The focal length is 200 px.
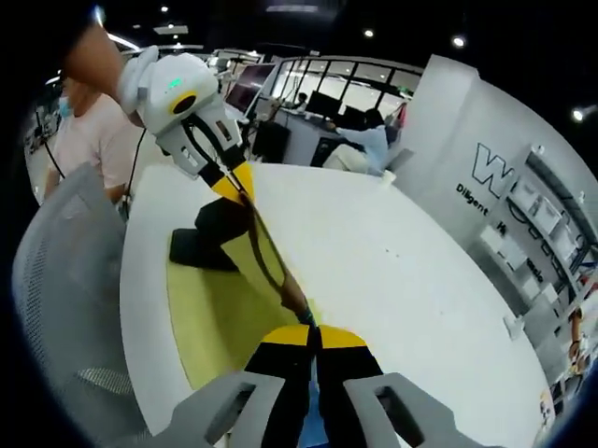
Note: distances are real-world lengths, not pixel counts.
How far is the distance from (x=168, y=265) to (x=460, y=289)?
76.3cm

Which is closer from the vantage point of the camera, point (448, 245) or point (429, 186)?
point (448, 245)

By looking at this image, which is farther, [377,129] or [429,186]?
[429,186]

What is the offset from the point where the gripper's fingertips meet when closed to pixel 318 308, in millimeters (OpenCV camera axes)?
(1, 66, 172)

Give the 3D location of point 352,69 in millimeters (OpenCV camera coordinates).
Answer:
(944, -3649, 3209)

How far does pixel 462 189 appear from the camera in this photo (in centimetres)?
192.2

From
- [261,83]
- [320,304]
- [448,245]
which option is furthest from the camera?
[448,245]

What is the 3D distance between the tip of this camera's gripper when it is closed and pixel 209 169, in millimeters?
177

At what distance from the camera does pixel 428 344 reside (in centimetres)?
29.8

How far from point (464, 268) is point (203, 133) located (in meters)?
0.911

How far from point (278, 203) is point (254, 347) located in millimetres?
354

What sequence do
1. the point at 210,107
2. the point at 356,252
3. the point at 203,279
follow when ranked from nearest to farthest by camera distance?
1. the point at 210,107
2. the point at 203,279
3. the point at 356,252

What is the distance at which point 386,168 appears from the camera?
216.7 cm

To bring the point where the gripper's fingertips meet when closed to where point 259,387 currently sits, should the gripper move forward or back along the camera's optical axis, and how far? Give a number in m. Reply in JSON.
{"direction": "back", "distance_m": 0.079}

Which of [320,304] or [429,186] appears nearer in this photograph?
[320,304]

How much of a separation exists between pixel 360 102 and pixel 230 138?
4239 mm

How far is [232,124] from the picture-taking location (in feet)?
0.576

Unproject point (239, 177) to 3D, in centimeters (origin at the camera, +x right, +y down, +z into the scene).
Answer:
(-7.7, -6.0, 20.0)

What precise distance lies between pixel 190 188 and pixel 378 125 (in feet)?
6.674

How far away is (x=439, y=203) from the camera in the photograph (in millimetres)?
2163

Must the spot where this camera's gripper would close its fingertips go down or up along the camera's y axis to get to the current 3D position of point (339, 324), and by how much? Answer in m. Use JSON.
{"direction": "down", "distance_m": 0.090}

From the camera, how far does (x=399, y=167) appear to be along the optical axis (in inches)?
73.89

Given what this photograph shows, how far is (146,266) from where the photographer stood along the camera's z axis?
232mm

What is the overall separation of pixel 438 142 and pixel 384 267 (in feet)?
7.948

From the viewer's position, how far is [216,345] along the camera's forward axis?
19.9cm

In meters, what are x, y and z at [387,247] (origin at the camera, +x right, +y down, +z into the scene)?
(0.211, 0.041, 0.514)

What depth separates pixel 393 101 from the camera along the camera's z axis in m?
2.816
